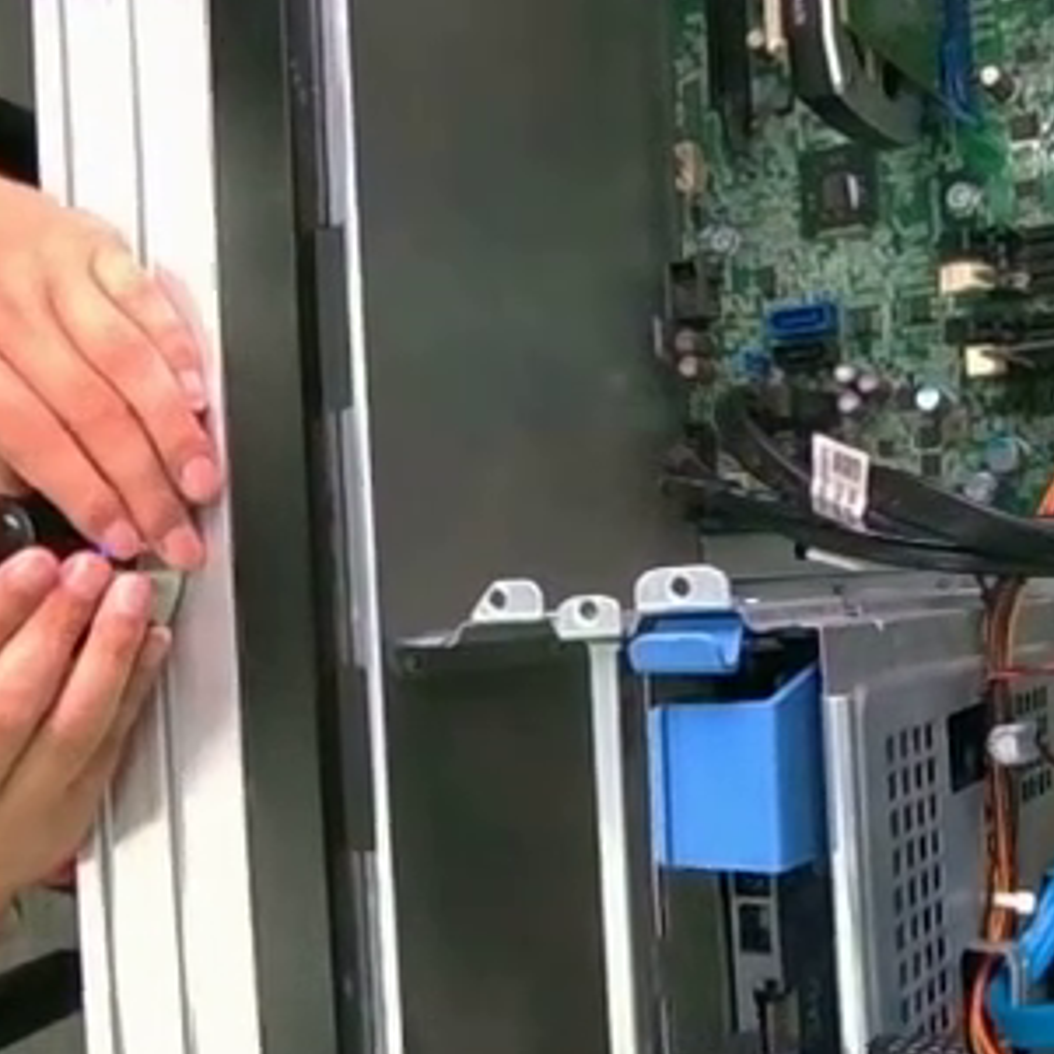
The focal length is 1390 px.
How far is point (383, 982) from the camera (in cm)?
24.0
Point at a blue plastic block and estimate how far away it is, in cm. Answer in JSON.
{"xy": [733, 761], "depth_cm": 21.8}
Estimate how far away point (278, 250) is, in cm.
24.1
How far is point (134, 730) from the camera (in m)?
0.519
